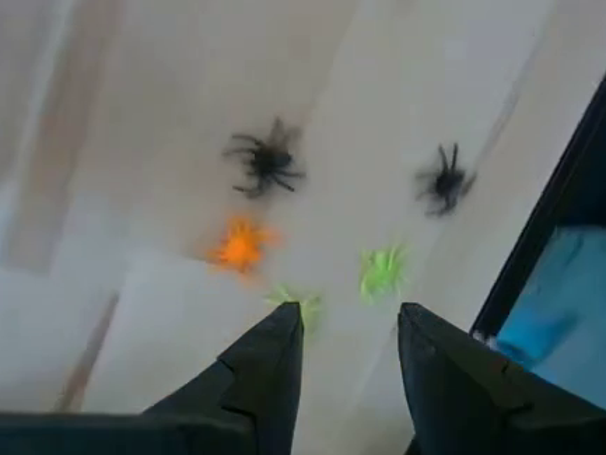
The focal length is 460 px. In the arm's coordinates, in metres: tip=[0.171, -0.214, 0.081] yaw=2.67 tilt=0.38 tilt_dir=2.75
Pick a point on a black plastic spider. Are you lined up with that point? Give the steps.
Black plastic spider: pixel (265, 160)
Spot straight below the gripper: (252, 225)
Gap right in the picture: about 0.007 m
Gap up in the picture: about 0.028 m
Picture right, in the arm's axes = (cos(yaw), sin(yaw)) = (cos(2.67), sin(2.67)) = (-0.891, 0.454)
Picture up, in the arm's axes = (-sin(yaw), cos(yaw)) = (-0.454, -0.891)
Move = gap right * picture right + gap up * picture up = 0.007 * (-0.891, 0.454) + 0.028 * (-0.454, -0.891) = (-0.019, -0.022) m
New position = tip + move = (0.171, -0.214) + (-0.019, -0.022) = (0.152, -0.236) m
Length of the move = sqrt((-0.019)^2 + (-0.022)^2) = 0.029 m
Lined up (within 0.02 m)? 0.029 >= 0.02, so no
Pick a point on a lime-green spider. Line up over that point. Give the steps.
Lime-green spider: pixel (384, 263)
Spot straight below the gripper: (252, 225)
Gap right in the picture: about 0.068 m
Gap up in the picture: about -0.027 m
Picture right, in the arm's axes = (cos(yaw), sin(yaw)) = (cos(2.67), sin(2.67)) = (-0.891, 0.454)
Picture up, in the arm's axes = (-sin(yaw), cos(yaw)) = (-0.454, -0.891)
Move = gap right * picture right + gap up * picture up = 0.068 * (-0.891, 0.454) + (-0.027) * (-0.454, -0.891) = (-0.048, 0.055) m
New position = tip + move = (0.171, -0.214) + (-0.048, 0.055) = (0.123, -0.159) m
Length of the move = sqrt((-0.048)^2 + 0.055^2) = 0.073 m
Lined up before moving (within 0.02 m)? 0.073 >= 0.02, so no
